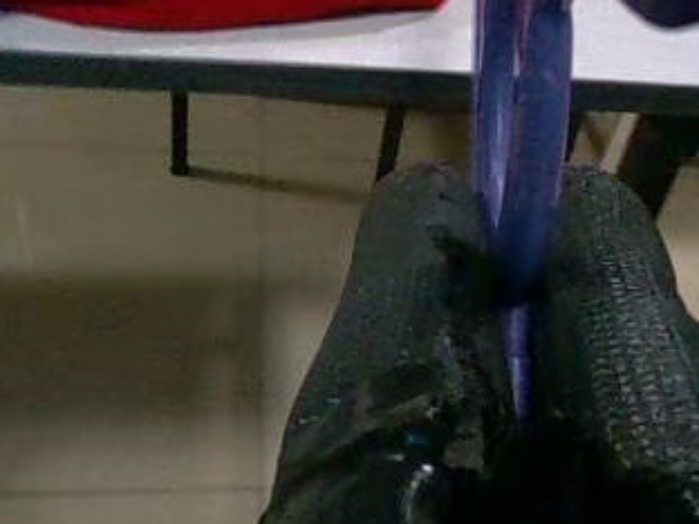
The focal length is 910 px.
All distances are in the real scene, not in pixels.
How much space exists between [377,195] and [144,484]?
39.01 inches

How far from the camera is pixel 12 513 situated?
3.211ft

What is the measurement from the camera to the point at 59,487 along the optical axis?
100.4 centimetres

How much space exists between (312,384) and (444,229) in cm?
1.7

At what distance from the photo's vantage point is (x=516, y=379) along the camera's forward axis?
72 mm

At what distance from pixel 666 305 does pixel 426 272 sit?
0.72 inches

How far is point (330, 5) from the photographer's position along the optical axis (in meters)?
0.36

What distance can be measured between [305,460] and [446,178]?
30 mm

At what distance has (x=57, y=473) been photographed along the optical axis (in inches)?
39.92

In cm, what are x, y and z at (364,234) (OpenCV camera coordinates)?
(0.1, -0.2, 7.7)

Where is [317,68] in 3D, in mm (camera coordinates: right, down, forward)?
(-13, -75, 345)

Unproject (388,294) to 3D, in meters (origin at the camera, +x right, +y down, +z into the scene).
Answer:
(0.003, 0.002, 0.067)

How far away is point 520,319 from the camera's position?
0.07 meters

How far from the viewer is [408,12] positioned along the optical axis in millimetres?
378

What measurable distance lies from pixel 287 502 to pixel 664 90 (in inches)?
13.68

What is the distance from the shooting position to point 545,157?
7.4 cm

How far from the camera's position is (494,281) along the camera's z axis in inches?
2.89
